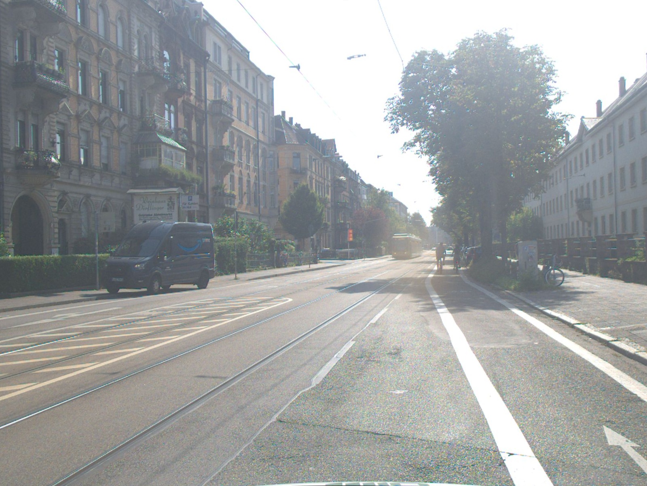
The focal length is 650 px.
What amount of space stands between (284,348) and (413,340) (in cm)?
207

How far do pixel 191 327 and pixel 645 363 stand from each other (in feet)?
27.2

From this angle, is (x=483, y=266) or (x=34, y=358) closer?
(x=34, y=358)

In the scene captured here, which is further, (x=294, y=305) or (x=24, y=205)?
(x=24, y=205)

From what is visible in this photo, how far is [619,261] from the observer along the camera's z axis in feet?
80.1

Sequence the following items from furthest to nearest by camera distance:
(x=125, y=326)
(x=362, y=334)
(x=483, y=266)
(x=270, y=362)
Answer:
(x=483, y=266) → (x=125, y=326) → (x=362, y=334) → (x=270, y=362)

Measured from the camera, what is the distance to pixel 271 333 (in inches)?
462

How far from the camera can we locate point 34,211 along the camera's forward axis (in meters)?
33.4

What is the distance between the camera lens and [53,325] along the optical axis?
14.3 metres

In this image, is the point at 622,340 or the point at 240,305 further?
the point at 240,305

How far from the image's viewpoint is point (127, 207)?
4125 cm

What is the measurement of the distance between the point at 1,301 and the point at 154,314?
7420 millimetres

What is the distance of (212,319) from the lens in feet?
47.7

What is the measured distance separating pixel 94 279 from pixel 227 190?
30.2 m

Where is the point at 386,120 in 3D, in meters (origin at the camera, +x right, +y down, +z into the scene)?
(3.58, -6.65, 37.07)

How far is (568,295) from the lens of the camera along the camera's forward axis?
17.5 metres

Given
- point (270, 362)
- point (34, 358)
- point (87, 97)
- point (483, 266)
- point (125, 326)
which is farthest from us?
point (87, 97)

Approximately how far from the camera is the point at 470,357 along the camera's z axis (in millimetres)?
8787

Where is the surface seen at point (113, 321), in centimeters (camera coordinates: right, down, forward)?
(-466, 166, 1463)

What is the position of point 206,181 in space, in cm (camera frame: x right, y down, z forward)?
(-969, -489, 5444)

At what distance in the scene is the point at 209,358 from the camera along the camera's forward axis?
9.28 metres

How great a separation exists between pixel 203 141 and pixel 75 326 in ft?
136

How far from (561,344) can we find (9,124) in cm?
2764
